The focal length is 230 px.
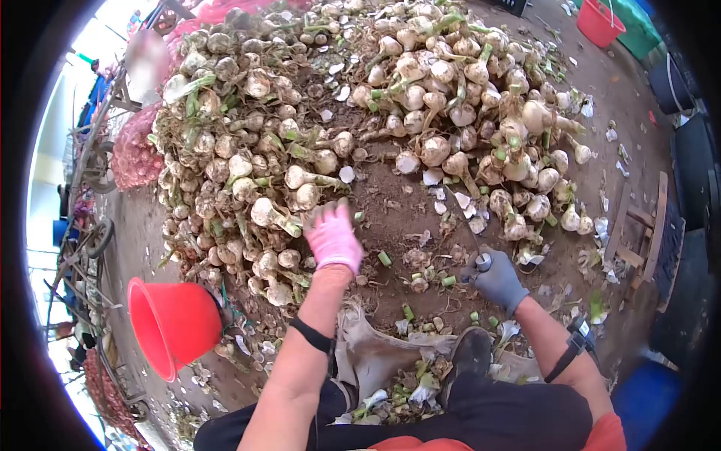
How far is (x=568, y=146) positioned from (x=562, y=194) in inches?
6.56

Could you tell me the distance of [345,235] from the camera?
0.37 metres

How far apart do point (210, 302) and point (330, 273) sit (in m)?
0.47

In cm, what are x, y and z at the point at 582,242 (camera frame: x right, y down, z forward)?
(53.9, 5.2, 41.0)

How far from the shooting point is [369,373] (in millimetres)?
443

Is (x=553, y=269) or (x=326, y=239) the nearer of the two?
(x=326, y=239)

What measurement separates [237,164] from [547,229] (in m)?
0.70

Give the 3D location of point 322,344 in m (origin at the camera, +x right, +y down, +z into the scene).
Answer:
(-0.070, 0.167, 0.278)

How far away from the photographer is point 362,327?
42.1cm

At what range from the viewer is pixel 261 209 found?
425 millimetres

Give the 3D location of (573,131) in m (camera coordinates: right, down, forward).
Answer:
(0.333, -0.152, 0.252)

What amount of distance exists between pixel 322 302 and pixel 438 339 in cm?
27.4

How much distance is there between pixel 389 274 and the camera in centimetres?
48.9

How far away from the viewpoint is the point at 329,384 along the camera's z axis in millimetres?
411

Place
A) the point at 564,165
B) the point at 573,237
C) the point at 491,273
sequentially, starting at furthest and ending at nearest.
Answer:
1. the point at 573,237
2. the point at 564,165
3. the point at 491,273

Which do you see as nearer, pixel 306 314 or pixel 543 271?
pixel 306 314

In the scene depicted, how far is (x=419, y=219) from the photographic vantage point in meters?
0.48

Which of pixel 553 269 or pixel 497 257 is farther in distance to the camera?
pixel 553 269

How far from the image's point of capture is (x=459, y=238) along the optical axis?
46.5 centimetres

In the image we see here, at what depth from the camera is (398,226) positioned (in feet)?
1.60

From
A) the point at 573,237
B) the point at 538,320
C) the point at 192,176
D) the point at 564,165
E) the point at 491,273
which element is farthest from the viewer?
the point at 192,176

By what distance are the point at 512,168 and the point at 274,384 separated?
0.51 metres

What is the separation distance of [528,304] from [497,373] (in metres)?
0.27
